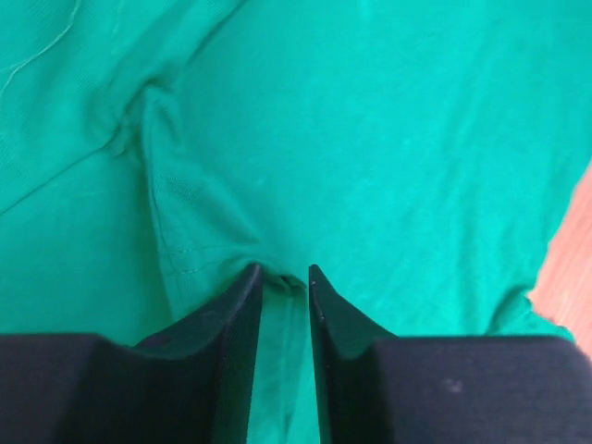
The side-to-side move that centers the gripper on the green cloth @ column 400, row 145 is 2.3 in right.
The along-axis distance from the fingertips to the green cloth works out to 2.7 in.
